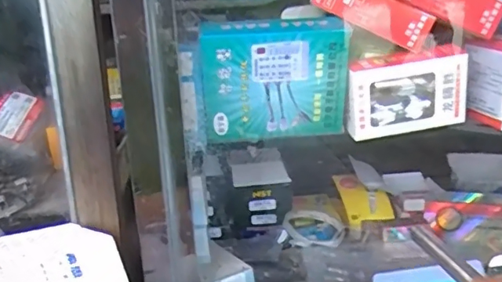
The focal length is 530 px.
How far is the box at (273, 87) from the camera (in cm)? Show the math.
Opposite edges: (201, 79), (347, 79)
True size ≈ 13.7 cm
Apparent size = 347 - 201 = 146 px
Depth = focal length · true size / apparent size = 530 · 13.7 / 146 = 49.7 cm
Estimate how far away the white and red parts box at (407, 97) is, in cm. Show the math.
Opposite edges: (347, 106), (466, 89)
True size ≈ 11.5 cm
Apparent size = √((466 - 347)² + (106 - 89)²) = 120 px
Depth = focal length · true size / apparent size = 530 · 11.5 / 120 = 50.8 cm
